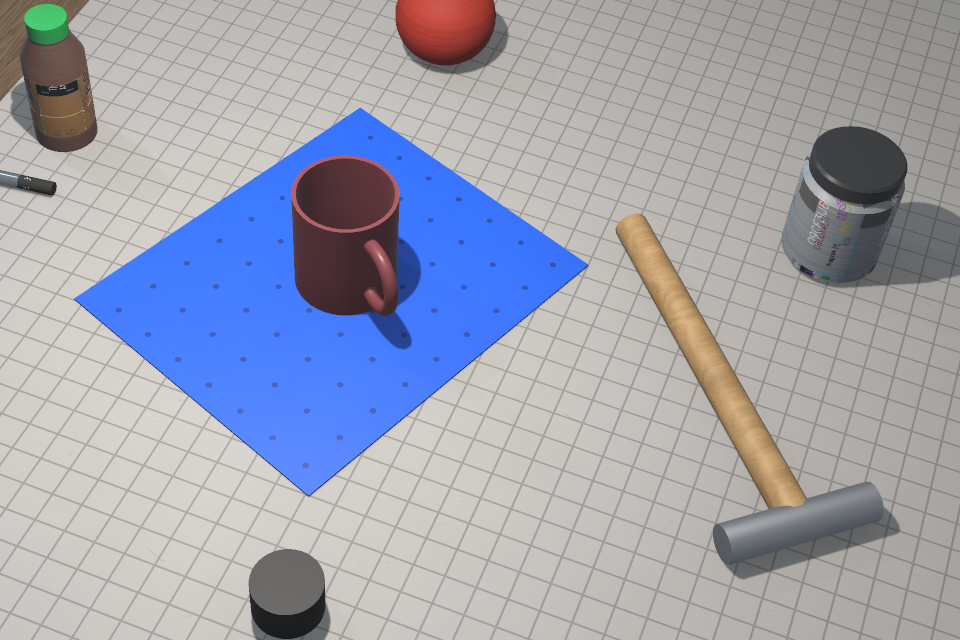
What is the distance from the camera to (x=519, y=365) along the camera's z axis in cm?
111.1

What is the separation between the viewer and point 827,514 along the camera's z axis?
1016mm

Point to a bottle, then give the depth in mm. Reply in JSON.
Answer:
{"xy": [57, 81], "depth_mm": 1164}

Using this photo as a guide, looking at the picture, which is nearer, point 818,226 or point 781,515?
point 781,515

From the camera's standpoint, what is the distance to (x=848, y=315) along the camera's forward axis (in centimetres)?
116.1

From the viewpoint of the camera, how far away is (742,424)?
1.060m

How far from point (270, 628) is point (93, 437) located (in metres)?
0.193

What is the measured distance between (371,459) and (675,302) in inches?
9.75

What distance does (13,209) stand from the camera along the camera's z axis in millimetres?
1176

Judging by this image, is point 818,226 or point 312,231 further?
point 818,226

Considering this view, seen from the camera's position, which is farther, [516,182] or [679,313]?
[516,182]

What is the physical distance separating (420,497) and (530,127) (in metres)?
0.367

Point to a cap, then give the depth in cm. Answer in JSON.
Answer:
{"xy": [287, 593], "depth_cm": 94.9}

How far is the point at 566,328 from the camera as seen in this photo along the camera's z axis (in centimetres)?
113.5

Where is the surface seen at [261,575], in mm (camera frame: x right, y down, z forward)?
(-132, 155, 956)

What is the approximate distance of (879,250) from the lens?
1.164m

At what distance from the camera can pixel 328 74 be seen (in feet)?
4.247

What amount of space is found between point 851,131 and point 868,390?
188mm

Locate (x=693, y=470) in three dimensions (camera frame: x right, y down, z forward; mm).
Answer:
(144, 101, 1062)
